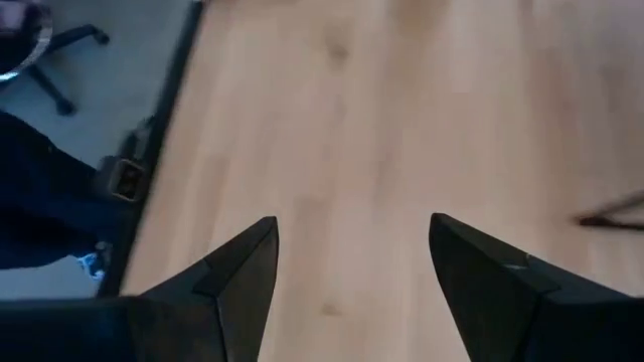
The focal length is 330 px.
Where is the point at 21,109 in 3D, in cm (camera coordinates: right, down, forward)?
(-142.6, -33.4, 154.8)

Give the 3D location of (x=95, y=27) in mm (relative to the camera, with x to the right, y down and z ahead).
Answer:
(-1124, -755, 1615)

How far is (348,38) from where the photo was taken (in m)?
0.476

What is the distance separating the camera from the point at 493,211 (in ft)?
1.241

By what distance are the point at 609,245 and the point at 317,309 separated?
0.328m

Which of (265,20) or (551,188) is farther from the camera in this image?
(265,20)

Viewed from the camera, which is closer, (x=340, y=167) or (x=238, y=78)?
(x=340, y=167)

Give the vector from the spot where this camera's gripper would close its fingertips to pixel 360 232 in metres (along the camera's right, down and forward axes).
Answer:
(0.036, 0.044, 0.273)

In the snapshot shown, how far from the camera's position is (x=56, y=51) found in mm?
1646

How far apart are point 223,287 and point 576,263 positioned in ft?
1.382

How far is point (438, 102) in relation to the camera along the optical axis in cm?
43.1

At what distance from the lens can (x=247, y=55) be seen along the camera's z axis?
481 millimetres

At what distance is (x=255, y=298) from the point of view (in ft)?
0.262

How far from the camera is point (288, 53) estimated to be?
47.5cm

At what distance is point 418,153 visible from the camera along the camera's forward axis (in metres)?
0.409

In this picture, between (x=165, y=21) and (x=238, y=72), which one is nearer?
(x=238, y=72)

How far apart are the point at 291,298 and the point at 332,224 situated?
0.310 ft

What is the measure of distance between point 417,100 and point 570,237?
0.239 m

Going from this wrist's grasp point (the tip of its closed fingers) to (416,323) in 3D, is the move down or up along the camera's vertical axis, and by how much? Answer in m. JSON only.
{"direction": "down", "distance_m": 0.134}

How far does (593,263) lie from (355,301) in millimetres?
261

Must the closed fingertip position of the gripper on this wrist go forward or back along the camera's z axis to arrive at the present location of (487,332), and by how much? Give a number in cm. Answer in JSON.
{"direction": "back", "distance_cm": 3.4}

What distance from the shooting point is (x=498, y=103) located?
424 mm

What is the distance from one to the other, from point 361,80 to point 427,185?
0.169 m

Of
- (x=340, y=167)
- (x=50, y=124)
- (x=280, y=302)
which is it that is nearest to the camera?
(x=280, y=302)

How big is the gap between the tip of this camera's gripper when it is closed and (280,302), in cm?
28.6

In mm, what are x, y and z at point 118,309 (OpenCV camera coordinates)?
(-22, 14, 35)

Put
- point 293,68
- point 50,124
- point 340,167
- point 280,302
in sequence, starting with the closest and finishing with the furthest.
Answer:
point 280,302, point 340,167, point 293,68, point 50,124
